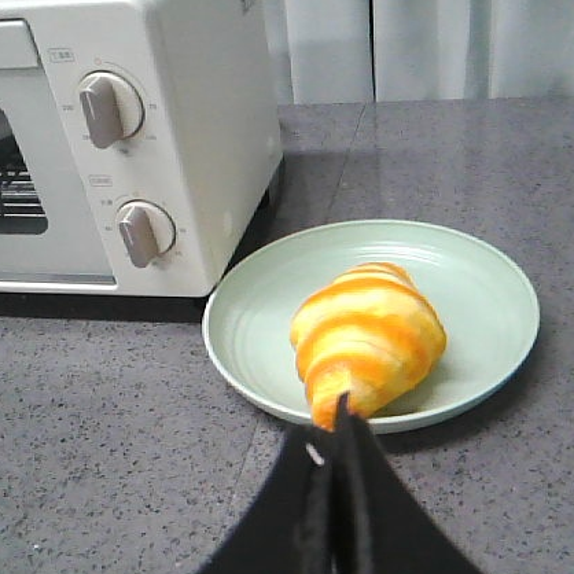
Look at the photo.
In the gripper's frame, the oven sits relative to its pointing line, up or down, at 23 millimetres up.
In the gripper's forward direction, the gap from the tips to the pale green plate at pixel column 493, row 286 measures 302 millimetres.
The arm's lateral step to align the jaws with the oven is 144 millimetres left.
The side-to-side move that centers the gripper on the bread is 19 millimetres right.
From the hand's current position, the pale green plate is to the right.
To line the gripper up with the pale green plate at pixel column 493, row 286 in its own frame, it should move 106 millimetres right and 76 millimetres down.
